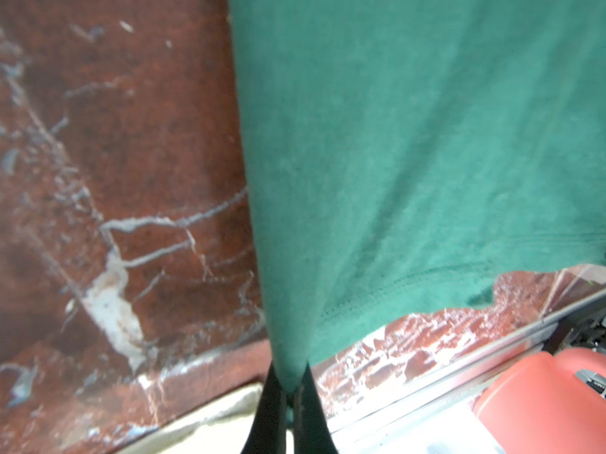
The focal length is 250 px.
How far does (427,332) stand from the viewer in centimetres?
16.6

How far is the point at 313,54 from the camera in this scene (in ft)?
0.20

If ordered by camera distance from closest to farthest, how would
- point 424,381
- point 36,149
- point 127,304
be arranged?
point 36,149 < point 127,304 < point 424,381

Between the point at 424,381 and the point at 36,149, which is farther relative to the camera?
the point at 424,381

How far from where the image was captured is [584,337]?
0.31m

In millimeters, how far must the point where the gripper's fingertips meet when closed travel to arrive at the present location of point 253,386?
30

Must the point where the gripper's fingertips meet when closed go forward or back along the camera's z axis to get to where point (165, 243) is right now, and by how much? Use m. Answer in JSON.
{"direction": "back", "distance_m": 0.022}

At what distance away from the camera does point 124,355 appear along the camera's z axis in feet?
0.27

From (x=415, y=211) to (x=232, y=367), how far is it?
9.2 centimetres

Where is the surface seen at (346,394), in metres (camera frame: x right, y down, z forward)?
(0.026, 0.096, 0.158)

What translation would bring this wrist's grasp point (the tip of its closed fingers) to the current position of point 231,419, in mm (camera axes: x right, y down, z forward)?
(-25, 27, 15)

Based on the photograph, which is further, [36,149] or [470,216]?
[470,216]

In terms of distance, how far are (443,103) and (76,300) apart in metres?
0.12

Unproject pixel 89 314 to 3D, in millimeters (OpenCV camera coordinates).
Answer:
(-62, 24, 71)

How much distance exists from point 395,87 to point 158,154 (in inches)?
2.54

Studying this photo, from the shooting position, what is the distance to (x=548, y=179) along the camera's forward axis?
0.11 metres

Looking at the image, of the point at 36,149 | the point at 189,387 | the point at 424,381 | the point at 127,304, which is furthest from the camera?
the point at 424,381

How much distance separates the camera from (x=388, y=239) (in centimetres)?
9.3

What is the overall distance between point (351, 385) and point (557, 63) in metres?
0.16

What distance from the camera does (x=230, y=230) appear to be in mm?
79

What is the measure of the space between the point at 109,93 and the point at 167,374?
8.9 centimetres

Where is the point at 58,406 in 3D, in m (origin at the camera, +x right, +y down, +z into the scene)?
(-0.081, 0.055, 0.079)

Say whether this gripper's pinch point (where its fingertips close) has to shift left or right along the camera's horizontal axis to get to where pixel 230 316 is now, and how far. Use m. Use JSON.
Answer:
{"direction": "left", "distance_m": 0.021}

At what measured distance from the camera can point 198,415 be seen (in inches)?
4.18

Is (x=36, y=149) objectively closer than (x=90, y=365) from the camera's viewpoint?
Yes

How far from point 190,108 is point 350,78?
0.135 ft

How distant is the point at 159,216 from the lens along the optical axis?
68mm
